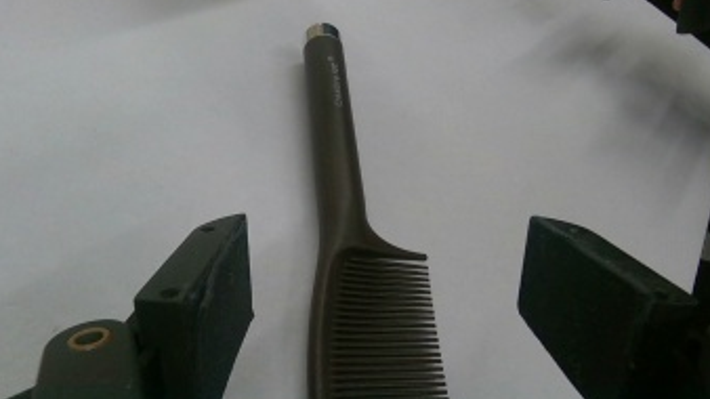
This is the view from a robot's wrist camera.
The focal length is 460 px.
Width across the handle near column 345, row 227, please. approximately 0.018 m
i need the depth for the handle near column 345, row 227 approximately 0.167 m
